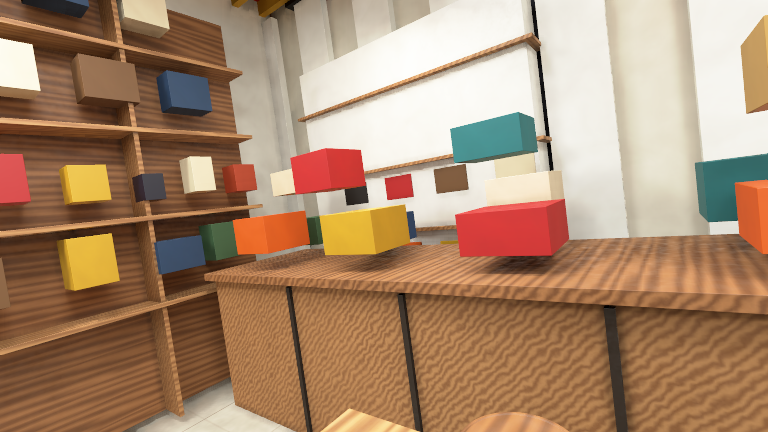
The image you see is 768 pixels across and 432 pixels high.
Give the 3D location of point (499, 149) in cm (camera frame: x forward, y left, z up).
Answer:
(172.6, -55.5, 32.0)

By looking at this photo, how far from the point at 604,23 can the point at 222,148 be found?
9.633 feet

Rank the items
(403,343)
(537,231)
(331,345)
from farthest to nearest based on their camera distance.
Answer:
1. (331,345)
2. (403,343)
3. (537,231)

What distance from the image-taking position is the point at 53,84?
2.278m

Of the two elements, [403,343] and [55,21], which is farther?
[55,21]

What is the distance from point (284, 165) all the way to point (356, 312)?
2.501 meters

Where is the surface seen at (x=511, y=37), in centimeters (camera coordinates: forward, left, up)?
(220.7, -78.4, 109.7)

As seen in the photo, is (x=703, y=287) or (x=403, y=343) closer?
(x=703, y=287)

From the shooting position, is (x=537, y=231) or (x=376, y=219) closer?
(x=537, y=231)

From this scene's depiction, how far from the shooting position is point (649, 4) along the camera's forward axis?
2033 millimetres

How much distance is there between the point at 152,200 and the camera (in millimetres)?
2494

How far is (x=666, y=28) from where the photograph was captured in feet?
6.569

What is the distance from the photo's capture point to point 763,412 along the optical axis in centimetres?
95.8

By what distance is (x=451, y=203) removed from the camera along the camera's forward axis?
8.458 ft

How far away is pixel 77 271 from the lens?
6.831ft

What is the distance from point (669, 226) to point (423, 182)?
1.528 meters

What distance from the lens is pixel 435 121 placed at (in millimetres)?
2577

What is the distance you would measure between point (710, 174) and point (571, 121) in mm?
1016

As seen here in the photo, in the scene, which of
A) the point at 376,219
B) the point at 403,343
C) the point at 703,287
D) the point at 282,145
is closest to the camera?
the point at 703,287

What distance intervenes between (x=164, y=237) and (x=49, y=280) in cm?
69.0

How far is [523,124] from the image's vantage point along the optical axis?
170.3 centimetres

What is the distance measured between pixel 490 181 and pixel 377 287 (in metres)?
0.760

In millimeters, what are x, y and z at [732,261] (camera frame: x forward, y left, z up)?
(1206, -1170, -153)
